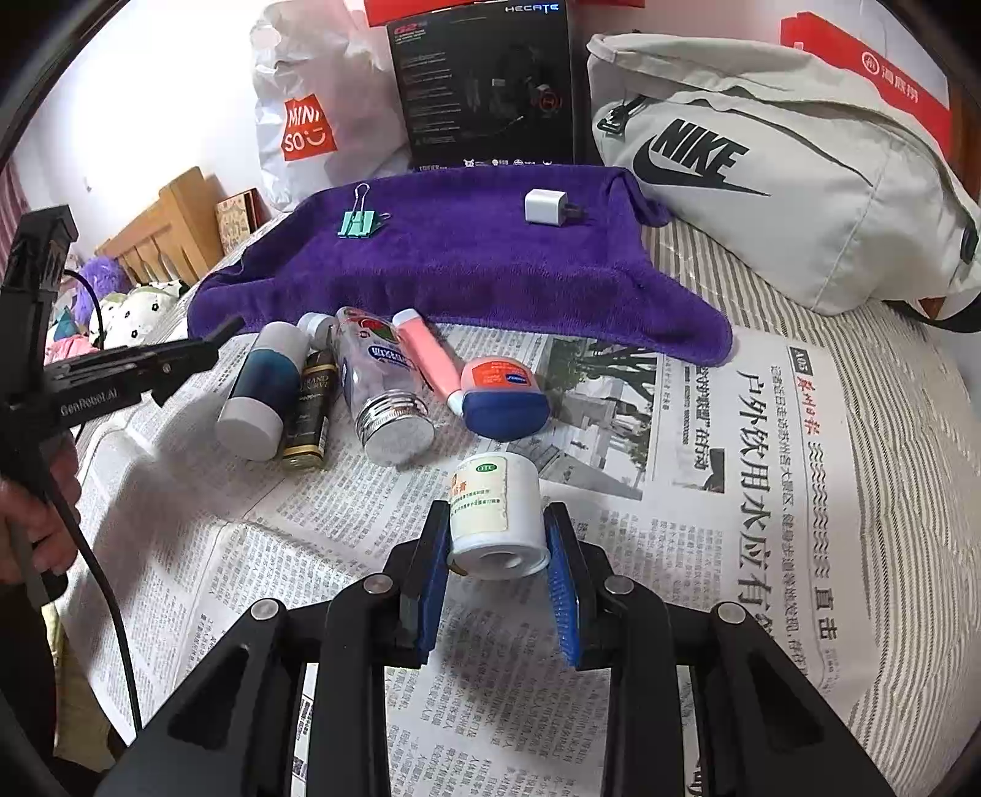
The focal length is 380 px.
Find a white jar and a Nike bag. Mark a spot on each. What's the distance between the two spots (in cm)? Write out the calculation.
White jar: at (495, 499), depth ≈ 10.2 cm
Nike bag: at (782, 200), depth ≈ 16.9 cm
Offset in the image plane ≈ 25.6 cm
Depth offset = 16.9 - 10.2 = 6.7 cm
Total distance = √(offset in the image plane² + depth offset²) = √(25.6² + 6.7²) = 26.5 cm
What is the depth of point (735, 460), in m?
0.141
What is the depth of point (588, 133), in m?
0.327
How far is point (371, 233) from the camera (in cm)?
30.0
